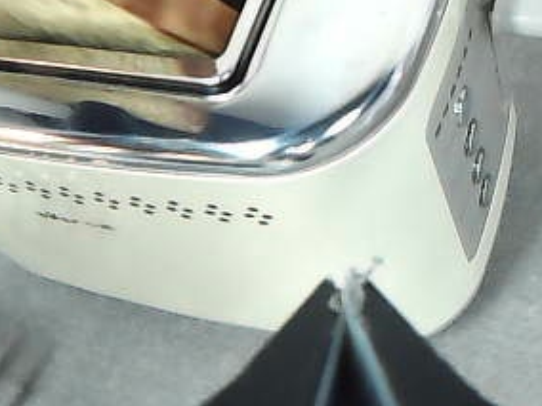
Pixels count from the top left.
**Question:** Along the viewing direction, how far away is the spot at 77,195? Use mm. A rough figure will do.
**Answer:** 297

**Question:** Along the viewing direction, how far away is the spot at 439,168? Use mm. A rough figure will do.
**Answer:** 284

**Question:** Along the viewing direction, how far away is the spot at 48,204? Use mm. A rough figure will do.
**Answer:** 316

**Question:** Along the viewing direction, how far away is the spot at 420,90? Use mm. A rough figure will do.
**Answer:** 249

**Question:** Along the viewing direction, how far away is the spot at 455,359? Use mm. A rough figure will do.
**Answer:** 384

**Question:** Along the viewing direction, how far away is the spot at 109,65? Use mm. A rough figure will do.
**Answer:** 266

